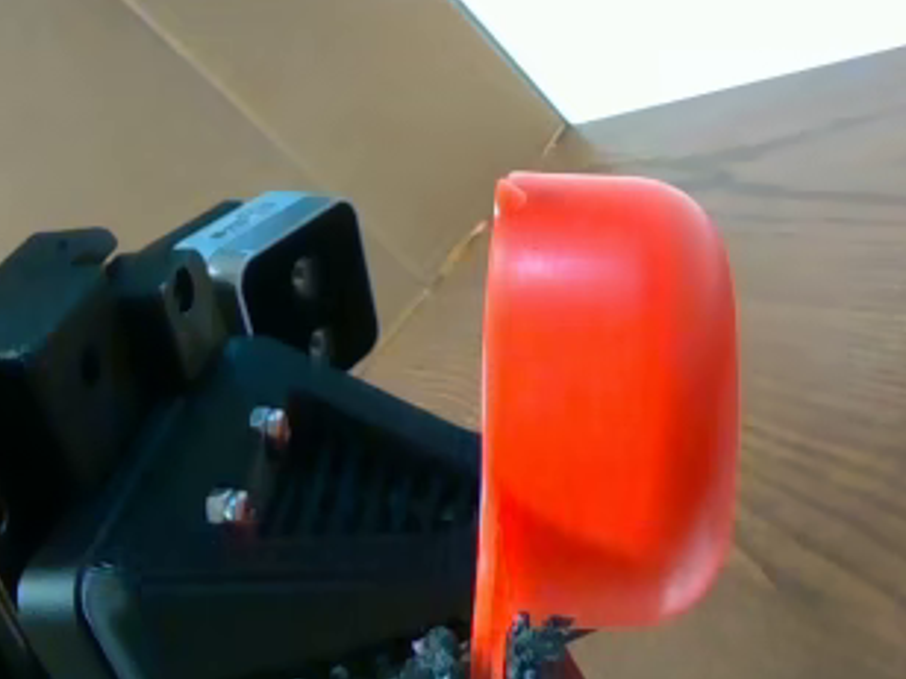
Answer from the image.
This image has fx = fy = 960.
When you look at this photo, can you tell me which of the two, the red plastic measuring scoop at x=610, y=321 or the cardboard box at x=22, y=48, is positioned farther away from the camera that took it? cardboard box
